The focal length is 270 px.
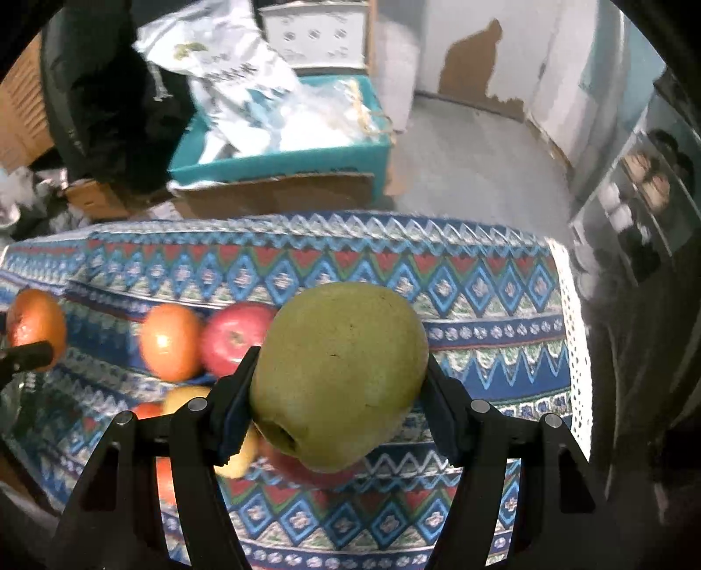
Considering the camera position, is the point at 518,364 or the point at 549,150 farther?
the point at 549,150

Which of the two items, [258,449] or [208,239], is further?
[208,239]

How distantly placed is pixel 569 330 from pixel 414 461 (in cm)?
18.8

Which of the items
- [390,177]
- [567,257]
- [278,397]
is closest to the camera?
[278,397]

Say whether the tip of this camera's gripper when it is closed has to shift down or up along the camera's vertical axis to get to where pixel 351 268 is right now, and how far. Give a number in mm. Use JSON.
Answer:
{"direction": "up", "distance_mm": 50}

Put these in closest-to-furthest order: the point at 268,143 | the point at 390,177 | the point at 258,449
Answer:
the point at 258,449, the point at 268,143, the point at 390,177

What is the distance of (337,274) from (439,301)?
93 millimetres

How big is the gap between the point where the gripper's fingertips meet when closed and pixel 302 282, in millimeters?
118

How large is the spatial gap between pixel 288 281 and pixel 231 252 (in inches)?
2.39

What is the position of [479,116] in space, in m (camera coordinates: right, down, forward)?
(0.738, -0.877, 1.083)

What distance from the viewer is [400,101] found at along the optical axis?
0.810 metres

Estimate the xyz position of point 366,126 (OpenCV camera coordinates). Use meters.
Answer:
(0.037, -0.215, 0.325)

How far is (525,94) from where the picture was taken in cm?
95.8

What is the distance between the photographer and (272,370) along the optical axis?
79 mm

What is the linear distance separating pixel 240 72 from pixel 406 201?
584mm

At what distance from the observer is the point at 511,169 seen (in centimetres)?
88.3

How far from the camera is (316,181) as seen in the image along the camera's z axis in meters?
0.394

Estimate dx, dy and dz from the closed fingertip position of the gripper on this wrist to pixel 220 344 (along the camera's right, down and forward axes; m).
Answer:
(-0.080, 0.004, 0.036)

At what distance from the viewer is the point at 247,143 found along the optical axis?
0.384 meters

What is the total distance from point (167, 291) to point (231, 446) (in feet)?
0.723

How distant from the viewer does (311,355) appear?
0.076 meters

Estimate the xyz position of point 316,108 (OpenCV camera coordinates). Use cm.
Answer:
(-3.5, -26.6, 34.9)

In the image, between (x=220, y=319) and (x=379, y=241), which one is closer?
(x=220, y=319)

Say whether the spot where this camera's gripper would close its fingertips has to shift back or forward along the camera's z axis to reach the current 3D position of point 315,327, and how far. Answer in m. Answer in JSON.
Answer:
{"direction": "back", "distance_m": 0.050}

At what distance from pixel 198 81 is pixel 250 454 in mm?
495

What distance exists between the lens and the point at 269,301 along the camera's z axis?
231 mm

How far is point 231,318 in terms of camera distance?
0.172m
